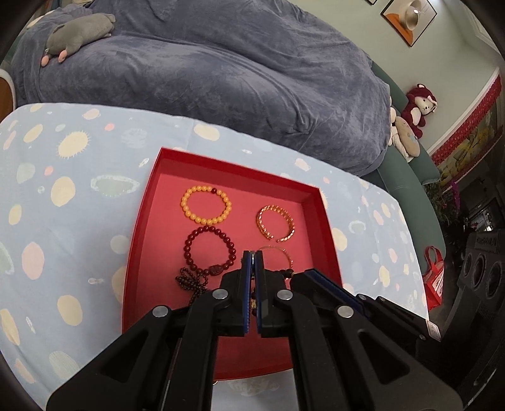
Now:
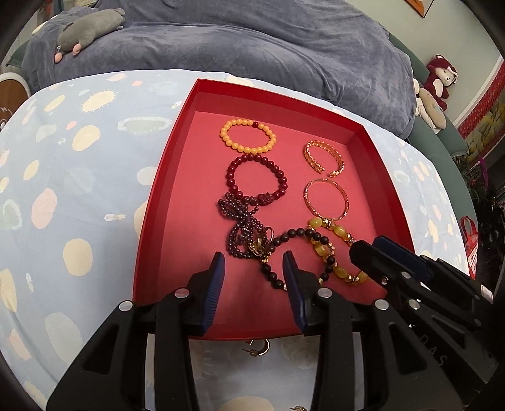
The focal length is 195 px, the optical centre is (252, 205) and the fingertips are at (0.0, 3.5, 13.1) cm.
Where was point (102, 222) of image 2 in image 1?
[86, 283]
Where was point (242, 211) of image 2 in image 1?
[195, 285]
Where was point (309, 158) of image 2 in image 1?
[260, 226]
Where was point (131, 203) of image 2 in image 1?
[108, 269]
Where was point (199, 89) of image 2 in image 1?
[164, 156]
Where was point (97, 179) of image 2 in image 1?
[77, 241]
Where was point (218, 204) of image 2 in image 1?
[177, 277]
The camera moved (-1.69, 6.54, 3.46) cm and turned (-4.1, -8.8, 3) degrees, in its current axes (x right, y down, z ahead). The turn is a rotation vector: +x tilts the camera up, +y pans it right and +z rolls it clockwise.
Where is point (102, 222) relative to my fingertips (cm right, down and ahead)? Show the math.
Match in image 1: (86, 283)
Lens distortion: too large to triangulate
Depth ≈ 13.1 cm
Right of the camera ≈ -13.0 cm
Down from the camera ≈ 1.4 cm
Offset = (right, down, depth) − fingertips = (-13.0, 1.4, 13.1) − (0.0, 3.5, 13.1) = (-13.0, -2.1, 0.0) cm
Would the fingertips close on that exact spot? no
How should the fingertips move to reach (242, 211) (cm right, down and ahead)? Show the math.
Match in image 1: (195, 285)
Lens distortion: too large to triangulate
Depth ≈ 16.1 cm
Right of the camera = (x − centre x) × depth ÷ focal length = (242 − 252) × 16.1 ÷ 195 = -0.8 cm
Down from the camera = (y − centre y) × depth ÷ focal length = (211 − 205) × 16.1 ÷ 195 = 0.5 cm
Offset = (right, down, depth) − fingertips = (-0.8, 0.5, 16.1) − (0.0, 3.5, 13.1) = (-0.8, -3.0, 3.0) cm
Would the fingertips close on that exact spot? no
